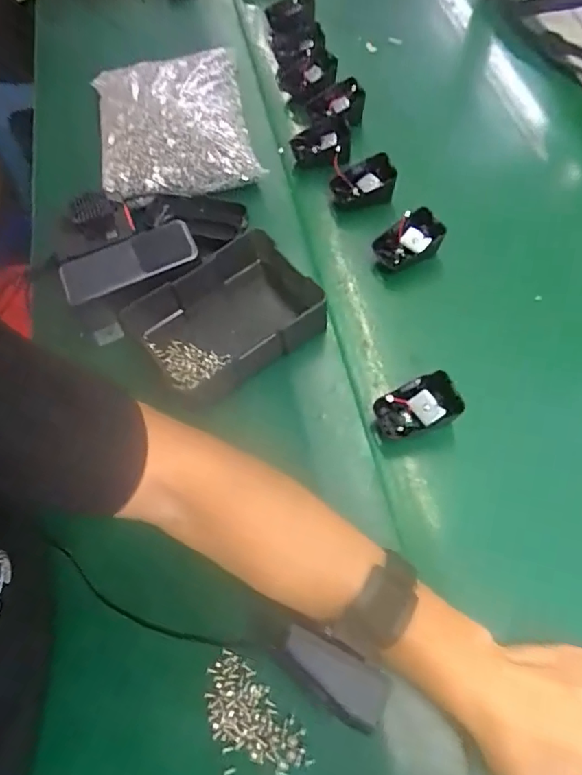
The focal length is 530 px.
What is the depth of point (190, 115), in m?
0.602
